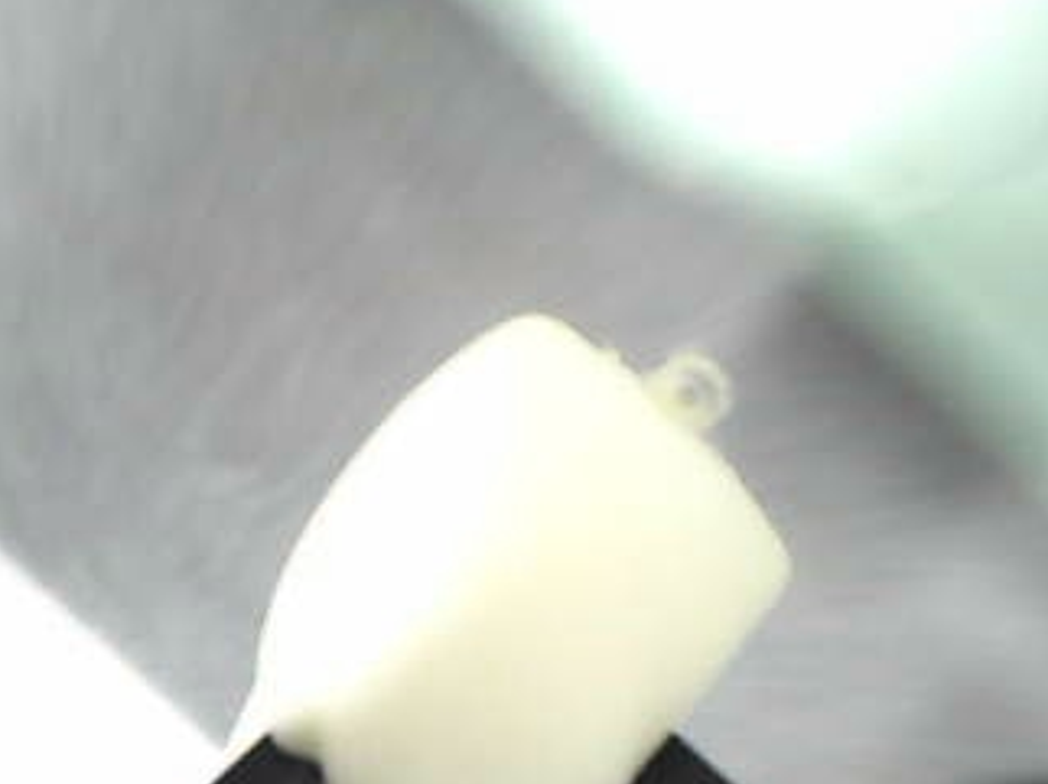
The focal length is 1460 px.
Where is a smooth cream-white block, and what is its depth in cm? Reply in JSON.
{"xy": [538, 564], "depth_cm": 10.4}
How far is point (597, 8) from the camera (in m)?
0.20
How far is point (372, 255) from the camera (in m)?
0.23
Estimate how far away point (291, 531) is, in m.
0.24
